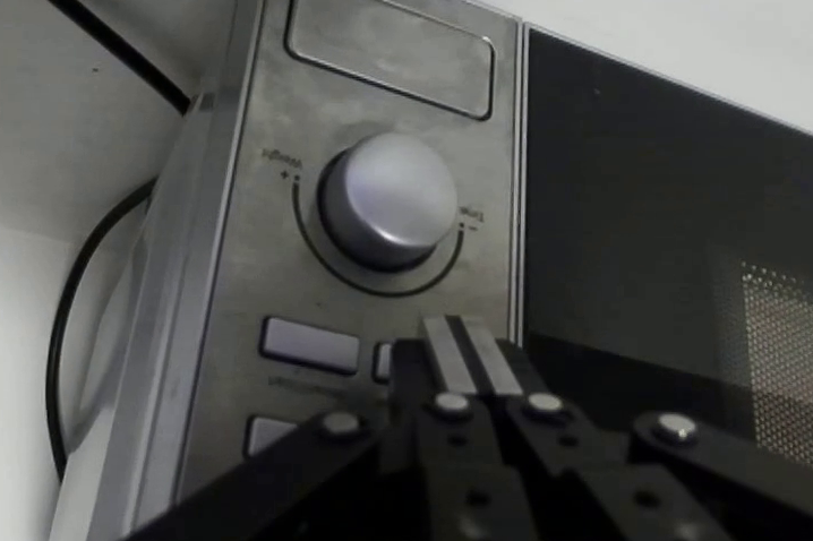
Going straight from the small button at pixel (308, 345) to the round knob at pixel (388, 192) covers 4 cm.
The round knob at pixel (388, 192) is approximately 3 cm in width.
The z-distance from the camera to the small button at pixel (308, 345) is 17 cm.
